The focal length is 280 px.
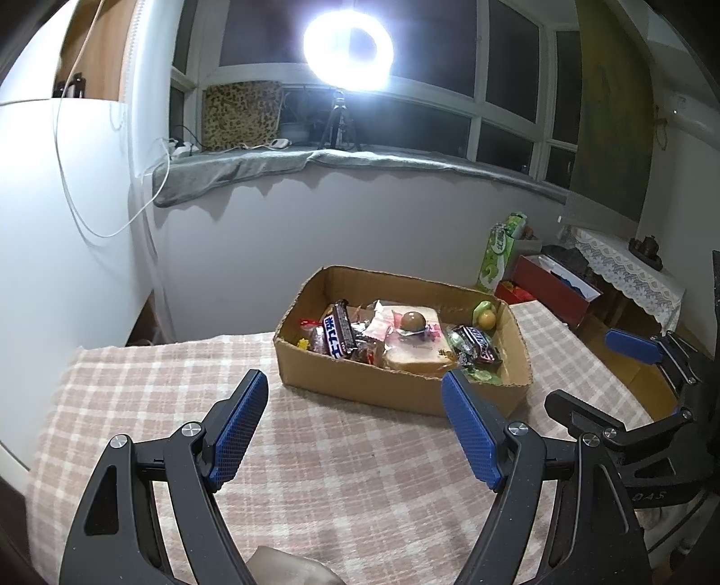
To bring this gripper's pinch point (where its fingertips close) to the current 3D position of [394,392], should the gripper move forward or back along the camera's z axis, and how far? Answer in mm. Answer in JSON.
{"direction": "forward", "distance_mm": 115}

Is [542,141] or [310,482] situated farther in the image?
[542,141]

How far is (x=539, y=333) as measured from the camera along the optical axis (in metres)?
0.387

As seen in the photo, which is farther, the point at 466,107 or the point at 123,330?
the point at 466,107

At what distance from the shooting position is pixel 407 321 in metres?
0.303

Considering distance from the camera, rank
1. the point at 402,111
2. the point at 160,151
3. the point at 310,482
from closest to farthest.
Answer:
the point at 310,482 < the point at 160,151 < the point at 402,111

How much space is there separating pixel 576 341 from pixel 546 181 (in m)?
2.006

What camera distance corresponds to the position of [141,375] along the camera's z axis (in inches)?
10.06

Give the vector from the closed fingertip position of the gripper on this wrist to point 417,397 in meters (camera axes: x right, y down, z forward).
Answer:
(0.059, 0.057, 0.113)

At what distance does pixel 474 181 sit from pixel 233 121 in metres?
1.056

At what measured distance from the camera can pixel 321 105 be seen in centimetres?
107.2

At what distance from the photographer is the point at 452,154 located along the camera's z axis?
4.850ft

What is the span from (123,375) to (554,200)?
1.426 metres

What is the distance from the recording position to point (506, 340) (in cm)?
31.2

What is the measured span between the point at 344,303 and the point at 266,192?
472mm

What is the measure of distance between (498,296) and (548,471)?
94.8 cm

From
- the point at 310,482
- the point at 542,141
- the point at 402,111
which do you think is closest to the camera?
the point at 310,482

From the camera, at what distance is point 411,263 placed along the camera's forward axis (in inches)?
34.18

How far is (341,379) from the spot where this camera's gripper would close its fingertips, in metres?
0.127

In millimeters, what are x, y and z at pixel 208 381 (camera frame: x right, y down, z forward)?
(-164, 92, 270)

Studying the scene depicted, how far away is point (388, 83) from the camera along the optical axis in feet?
3.746

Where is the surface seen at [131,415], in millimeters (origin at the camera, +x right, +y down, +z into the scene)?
(-243, 127, 208)

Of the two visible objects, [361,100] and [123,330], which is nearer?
[123,330]

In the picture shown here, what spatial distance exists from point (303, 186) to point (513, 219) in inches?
28.62

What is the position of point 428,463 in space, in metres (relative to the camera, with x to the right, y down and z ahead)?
(0.067, 0.150, 0.215)

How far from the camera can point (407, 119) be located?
1293 millimetres

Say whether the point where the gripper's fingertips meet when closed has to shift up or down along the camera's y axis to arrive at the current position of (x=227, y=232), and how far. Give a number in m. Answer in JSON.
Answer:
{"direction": "up", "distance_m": 0.206}
